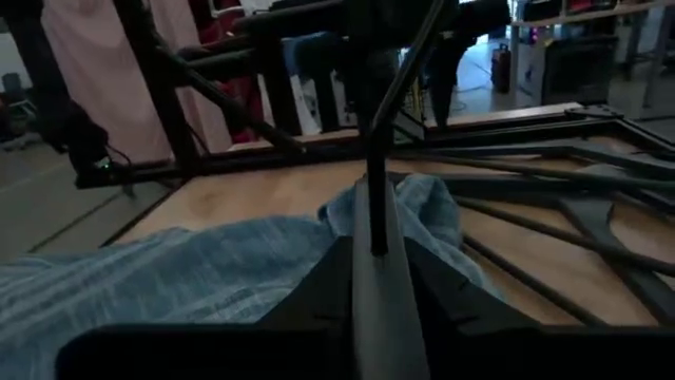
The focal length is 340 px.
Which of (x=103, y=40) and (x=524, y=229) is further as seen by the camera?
(x=103, y=40)

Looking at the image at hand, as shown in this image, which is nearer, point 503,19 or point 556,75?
point 503,19

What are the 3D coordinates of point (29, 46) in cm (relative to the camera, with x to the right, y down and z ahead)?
(-59.5, -27.5, 64.4)

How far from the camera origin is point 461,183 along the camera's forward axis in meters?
0.434

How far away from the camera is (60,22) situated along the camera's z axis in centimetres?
217.6

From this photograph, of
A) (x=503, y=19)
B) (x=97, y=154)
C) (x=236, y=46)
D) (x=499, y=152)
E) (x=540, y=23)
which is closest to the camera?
(x=503, y=19)

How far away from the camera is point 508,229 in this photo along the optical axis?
0.359m

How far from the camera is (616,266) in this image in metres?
0.280

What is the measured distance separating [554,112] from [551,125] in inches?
2.50

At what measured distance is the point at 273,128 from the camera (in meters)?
0.627

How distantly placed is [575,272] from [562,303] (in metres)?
0.046

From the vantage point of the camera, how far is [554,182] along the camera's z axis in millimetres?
391

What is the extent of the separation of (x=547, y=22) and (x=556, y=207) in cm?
233.1

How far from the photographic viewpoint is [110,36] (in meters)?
2.198

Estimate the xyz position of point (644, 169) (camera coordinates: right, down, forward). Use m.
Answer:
(0.319, -0.023, 0.354)

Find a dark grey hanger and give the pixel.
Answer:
[375,243]

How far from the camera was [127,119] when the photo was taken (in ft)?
7.967

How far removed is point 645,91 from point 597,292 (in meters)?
3.621
